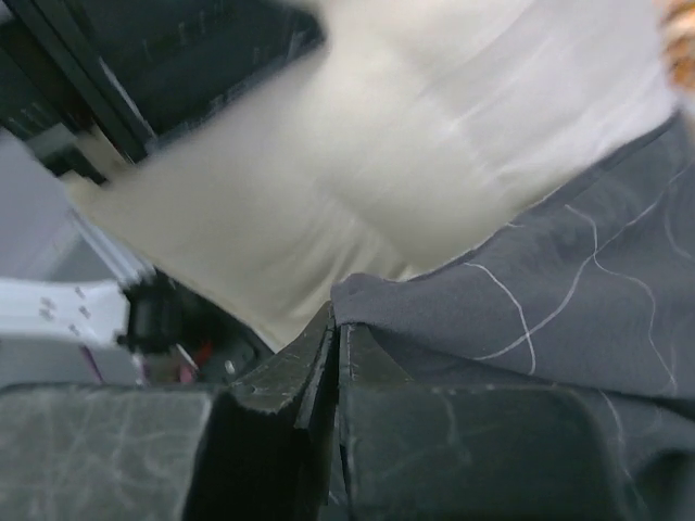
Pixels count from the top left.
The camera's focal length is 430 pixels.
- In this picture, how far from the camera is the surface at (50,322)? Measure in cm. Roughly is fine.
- The depth is 39 centimetres.
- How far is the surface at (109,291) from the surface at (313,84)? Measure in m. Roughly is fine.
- About 0.37 metres.
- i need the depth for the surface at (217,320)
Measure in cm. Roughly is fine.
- The surface at (217,320) sits about 57 centimetres away.
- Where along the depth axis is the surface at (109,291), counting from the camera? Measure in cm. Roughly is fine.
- Around 43 centimetres.
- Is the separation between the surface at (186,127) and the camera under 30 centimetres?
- Yes.
